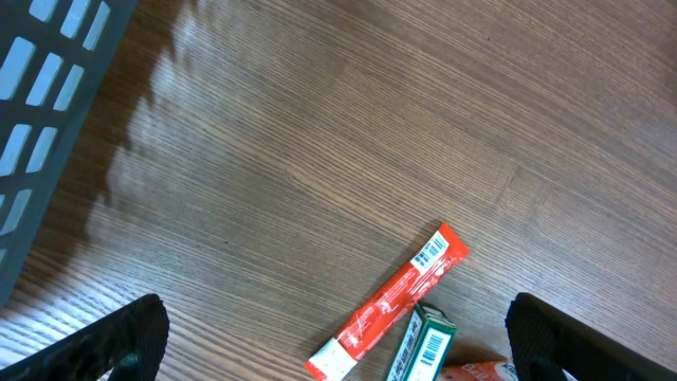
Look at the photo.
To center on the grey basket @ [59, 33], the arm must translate left.
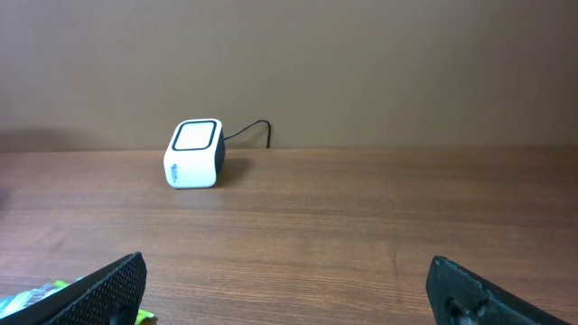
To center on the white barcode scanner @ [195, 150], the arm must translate left.
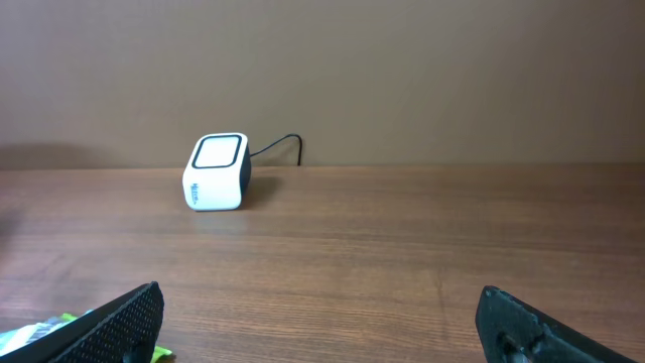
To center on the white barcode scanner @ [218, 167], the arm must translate left.
